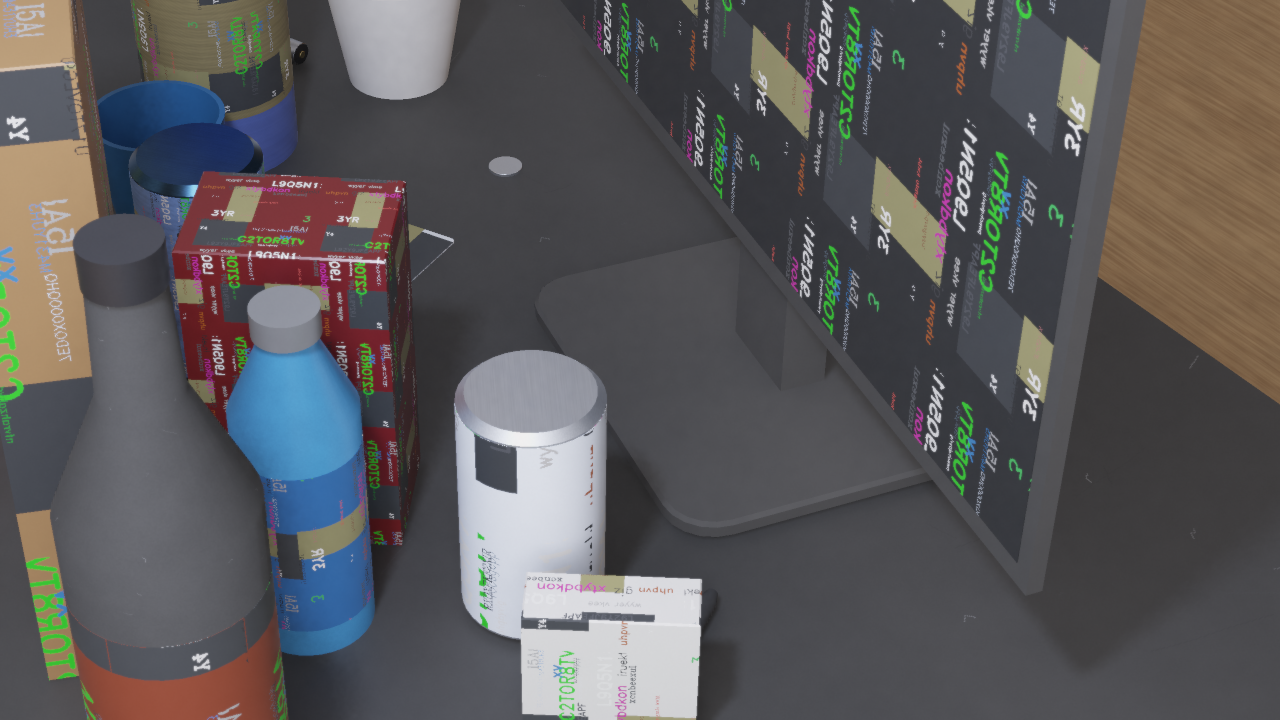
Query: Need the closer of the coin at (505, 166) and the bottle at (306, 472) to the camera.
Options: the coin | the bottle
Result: the bottle
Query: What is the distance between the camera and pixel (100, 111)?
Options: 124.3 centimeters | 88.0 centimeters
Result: 124.3 centimeters
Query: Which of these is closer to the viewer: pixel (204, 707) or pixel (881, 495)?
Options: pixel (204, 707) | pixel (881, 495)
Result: pixel (204, 707)
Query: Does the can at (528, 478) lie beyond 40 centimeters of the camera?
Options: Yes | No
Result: Yes
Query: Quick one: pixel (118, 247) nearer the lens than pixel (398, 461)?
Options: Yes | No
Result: Yes
